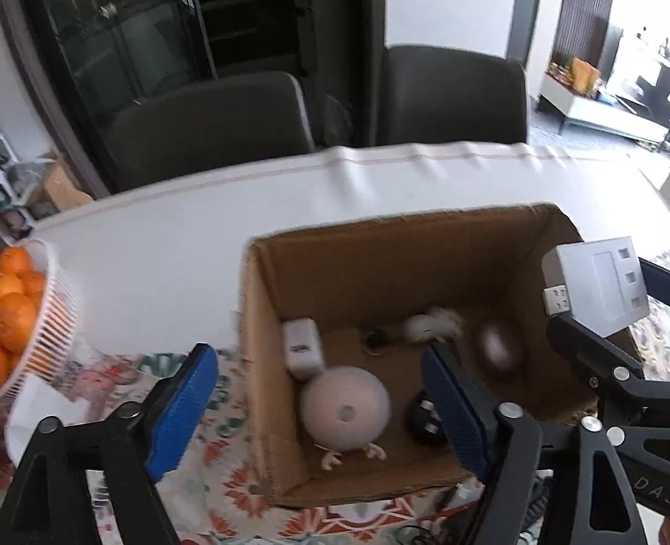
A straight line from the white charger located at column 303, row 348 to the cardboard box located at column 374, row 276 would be 81 mm long.
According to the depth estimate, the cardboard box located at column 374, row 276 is 233 mm from the camera.
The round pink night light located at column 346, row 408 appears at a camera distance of 224 mm.
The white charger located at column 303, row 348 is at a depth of 248 mm.
